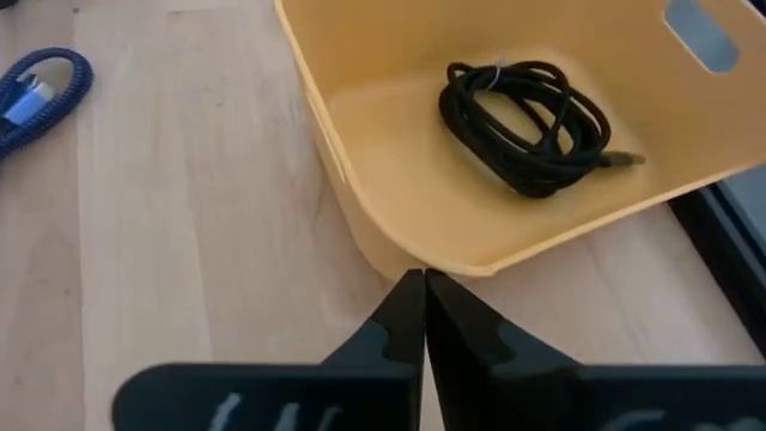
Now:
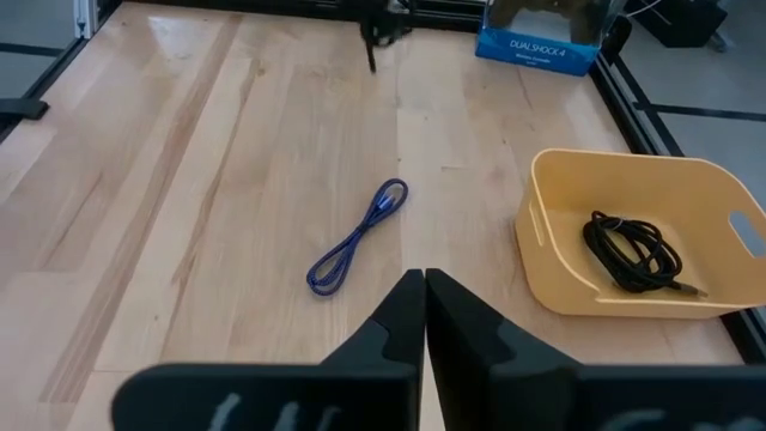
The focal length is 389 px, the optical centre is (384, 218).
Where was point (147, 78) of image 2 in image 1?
out of view
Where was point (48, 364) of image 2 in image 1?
out of view
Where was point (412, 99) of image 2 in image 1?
out of view
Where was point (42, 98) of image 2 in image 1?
out of view
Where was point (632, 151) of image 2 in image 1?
out of view
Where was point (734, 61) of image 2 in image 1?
out of view
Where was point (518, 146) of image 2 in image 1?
out of view
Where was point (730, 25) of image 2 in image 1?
out of view
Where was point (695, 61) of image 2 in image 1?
out of view
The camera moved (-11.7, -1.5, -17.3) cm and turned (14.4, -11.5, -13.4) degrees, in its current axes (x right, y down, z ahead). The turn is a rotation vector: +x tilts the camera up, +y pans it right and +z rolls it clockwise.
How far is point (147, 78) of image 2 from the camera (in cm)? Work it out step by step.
In image 1: out of view, so can't triangulate
Depth by eye ≈ 48.6 cm
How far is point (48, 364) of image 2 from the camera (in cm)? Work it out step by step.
In image 1: out of view, so can't triangulate
Depth by eye ≈ 28.1 cm
